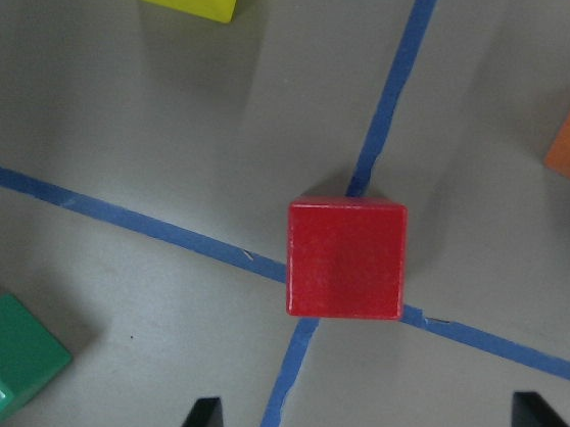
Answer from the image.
The breadth of the red block is about 48 mm.
In this image, the depth of the red block is roughly 197 mm.
